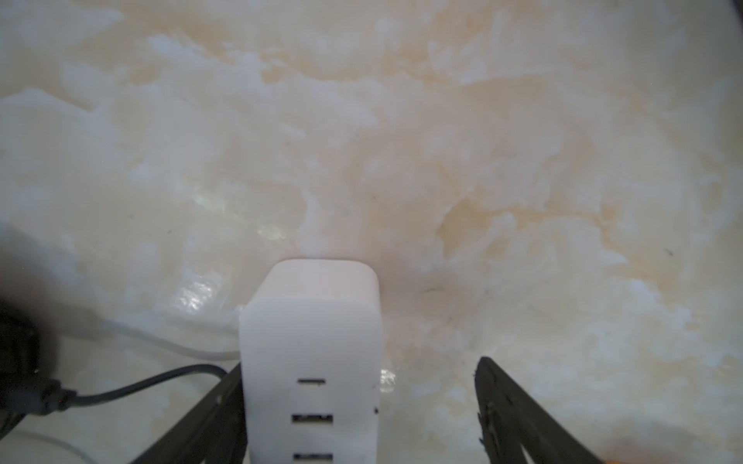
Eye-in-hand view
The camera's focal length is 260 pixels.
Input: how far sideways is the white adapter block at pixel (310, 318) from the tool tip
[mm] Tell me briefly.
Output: 15 millimetres left.
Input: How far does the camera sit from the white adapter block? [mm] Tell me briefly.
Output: The white adapter block sits about 67 millimetres away.
